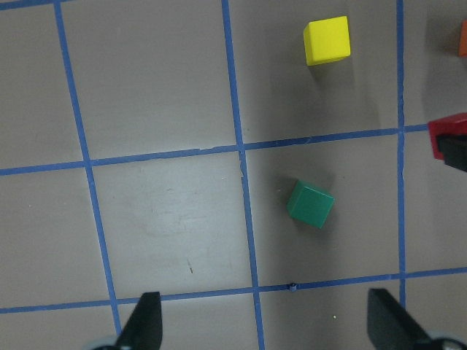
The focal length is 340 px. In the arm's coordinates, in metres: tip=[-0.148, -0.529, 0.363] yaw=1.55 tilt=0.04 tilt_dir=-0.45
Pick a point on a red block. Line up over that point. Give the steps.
Red block: at (453, 125)
Spot straight below the gripper: (248, 178)
Error right in the picture ≈ 0.217 m
Error up in the picture ≈ 0.078 m
Picture right, in the arm's axes = (cos(yaw), sin(yaw)) = (cos(1.55), sin(1.55)) = (0.021, 1.000)
Picture up, in the arm's axes = (-sin(yaw), cos(yaw)) = (-1.000, 0.021)
Move = error right × picture right + error up × picture up = 0.217 × (0.021, 1.000) + 0.078 × (-1.000, 0.021) = (-0.073, 0.219) m
Goal = tip + move = (-0.148, -0.529) + (-0.073, 0.219) = (-0.221, -0.310) m
Distance to move = √((-0.073)² + 0.219²) = 0.231 m
Already lined up (within 0.02 m)? 0.231 ≥ 0.02, so no
